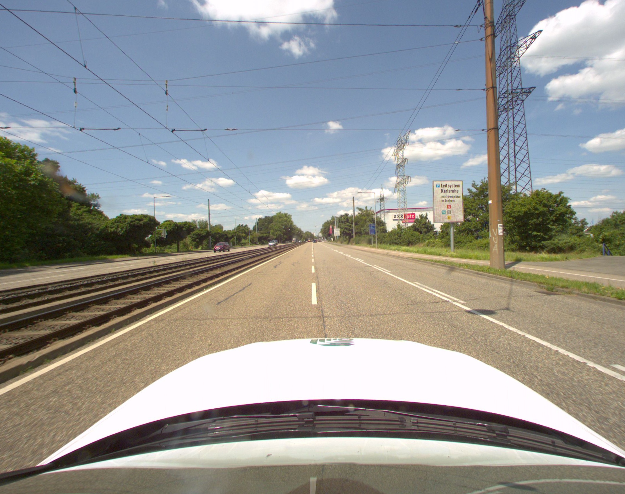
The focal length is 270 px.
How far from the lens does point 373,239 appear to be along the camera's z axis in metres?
48.7

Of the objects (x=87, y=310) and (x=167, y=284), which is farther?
(x=167, y=284)

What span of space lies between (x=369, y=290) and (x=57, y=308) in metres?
8.22

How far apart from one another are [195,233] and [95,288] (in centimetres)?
4812

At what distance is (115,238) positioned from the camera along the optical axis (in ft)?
118

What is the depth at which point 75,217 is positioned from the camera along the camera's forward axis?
125ft

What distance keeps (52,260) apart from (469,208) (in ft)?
156

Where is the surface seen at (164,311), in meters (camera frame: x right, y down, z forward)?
(-3.31, 1.42, 6.30)

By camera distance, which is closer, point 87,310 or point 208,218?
point 87,310

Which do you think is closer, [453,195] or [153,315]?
[153,315]

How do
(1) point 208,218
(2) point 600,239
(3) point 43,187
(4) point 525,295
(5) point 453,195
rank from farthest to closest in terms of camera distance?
(1) point 208,218, (3) point 43,187, (2) point 600,239, (5) point 453,195, (4) point 525,295

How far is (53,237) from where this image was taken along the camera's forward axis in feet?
107

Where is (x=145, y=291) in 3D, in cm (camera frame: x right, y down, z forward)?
(-587, 155, 988)

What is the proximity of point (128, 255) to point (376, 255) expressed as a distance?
105 feet

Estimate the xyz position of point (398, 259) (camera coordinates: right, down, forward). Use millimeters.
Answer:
(6064, 864, 18298)

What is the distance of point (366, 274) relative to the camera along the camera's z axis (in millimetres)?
11397

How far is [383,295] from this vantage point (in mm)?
7119

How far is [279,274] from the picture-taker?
12.3 meters

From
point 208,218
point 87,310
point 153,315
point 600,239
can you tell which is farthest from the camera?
point 208,218

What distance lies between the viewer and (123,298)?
8750 millimetres

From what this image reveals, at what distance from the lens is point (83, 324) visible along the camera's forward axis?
591 cm

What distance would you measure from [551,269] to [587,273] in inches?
47.6

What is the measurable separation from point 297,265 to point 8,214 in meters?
24.6
